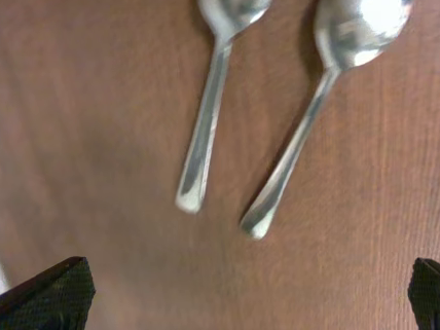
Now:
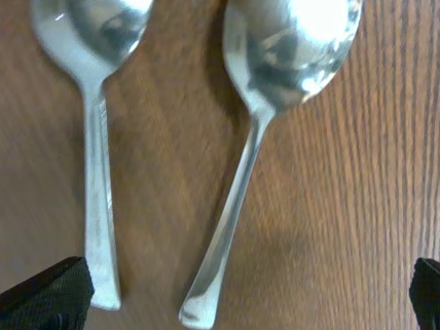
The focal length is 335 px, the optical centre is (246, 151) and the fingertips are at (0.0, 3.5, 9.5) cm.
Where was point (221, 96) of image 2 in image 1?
[306, 57]
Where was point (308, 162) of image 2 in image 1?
[358, 113]
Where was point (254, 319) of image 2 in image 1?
[296, 235]
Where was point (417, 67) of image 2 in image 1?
out of view
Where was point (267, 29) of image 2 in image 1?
[346, 14]
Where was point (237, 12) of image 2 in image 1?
[328, 2]
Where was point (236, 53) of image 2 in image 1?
[323, 28]
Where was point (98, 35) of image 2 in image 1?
[233, 8]
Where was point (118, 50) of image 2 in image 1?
[244, 19]
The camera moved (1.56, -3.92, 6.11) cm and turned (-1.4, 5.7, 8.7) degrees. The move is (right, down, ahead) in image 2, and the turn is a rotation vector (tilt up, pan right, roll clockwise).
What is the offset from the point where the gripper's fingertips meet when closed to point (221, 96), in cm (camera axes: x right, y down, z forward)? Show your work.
In image 1: (306, 57)
Lens distortion: small
Corrected for the turn = (306, 57) rotated by (1.4, -5.7, -8.7) degrees = (257, 44)
Shift in y = 44 - 96 = -52 px
Pixels from centre = 44 - 151 = -107 px
Depth = (focal length × move down - pixels from centre × move ahead) / shift = (335 × (-3.92) - (-107) × 6.11) / (-52) = (-1313.2 - (-653.77)) / (-52) = -659.43 / (-52) = 12.7 cm
Right of the camera = (x - centre x) × depth / focal length = (221 - 246) × 12.7 / 335 = -0.9 cm
Down from the camera = (y - centre y) × depth / focal length = (96 - 151) × 12.7 / 335 = -2.1 cm
Offset = (right, down, depth) - fingertips = (-0.9, -2.1, 12.7) - (0.0, 3.5, 9.5) = (-0.9, -5.6, 3.2) cm
Between the fingers? no
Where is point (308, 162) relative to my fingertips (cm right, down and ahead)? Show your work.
In image 1: (358, 113)
Lens distortion: small
Corrected for the turn = (358, 113) rotated by (1.4, -5.7, -8.7) degrees = (315, 92)
Shift in y = 92 - 162 = -70 px
Pixels from centre = 92 - 151 = -59 px
Depth = (focal length × move down - pixels from centre × move ahead) / shift = (335 × (-3.92) - (-59) × 6.11) / (-70) = (-1313.2 - (-360.49)) / (-70) = -952.71 / (-70) = 13.6 cm
Right of the camera = (x - centre x) × depth / focal length = (308 - 246) × 13.6 / 335 = 2.5 cm
Down from the camera = (y - centre y) × depth / focal length = (162 - 151) × 13.6 / 335 = 0.4 cm
Offset = (right, down, depth) - fingertips = (2.5, 0.4, 13.6) - (0.0, 3.5, 9.5) = (2.5, -3.1, 4.1) cm
Between the fingers? no
